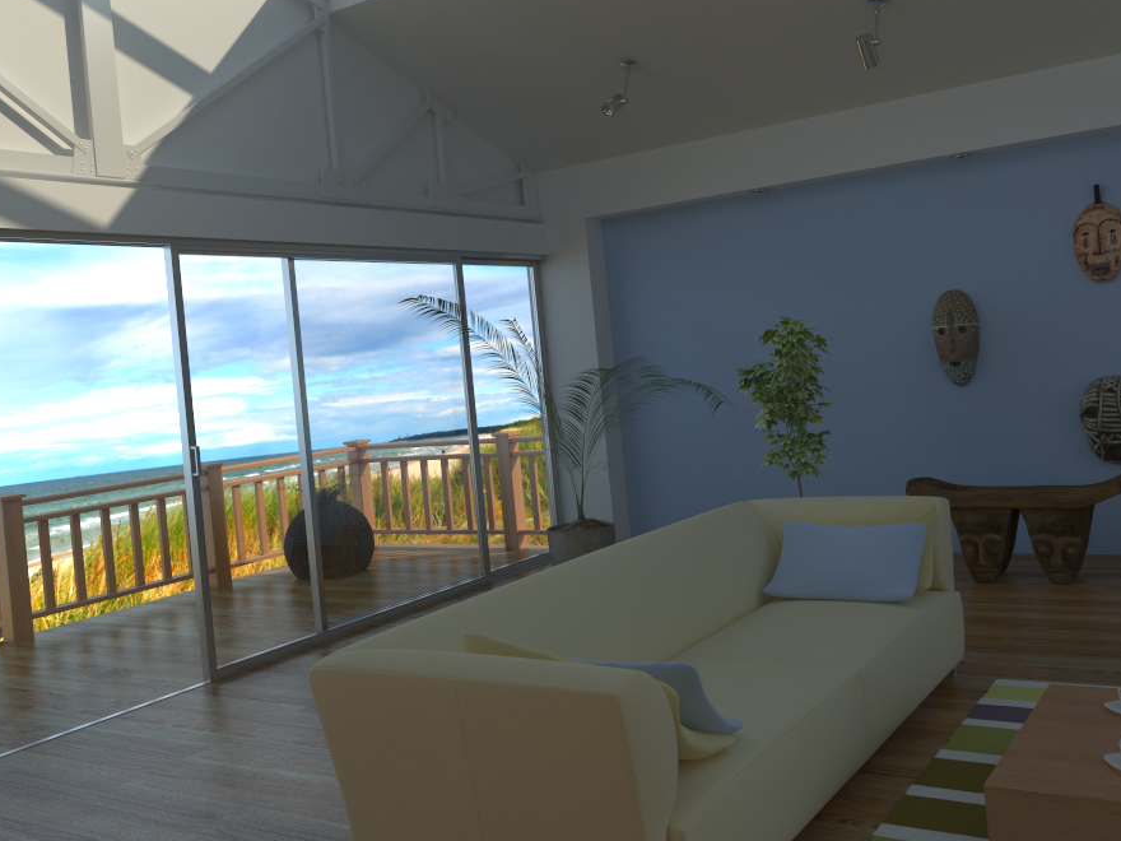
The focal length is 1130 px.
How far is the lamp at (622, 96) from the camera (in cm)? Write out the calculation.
Opposite edges: (632, 59), (608, 117)
True size ≈ 34.3 cm
Size in pixels = √((632 - 608)² + (117 - 59)²) = 63 px
Depth = focal length · true size / size in pixels = 1130 · 34.3 / 63 = 615.2 cm
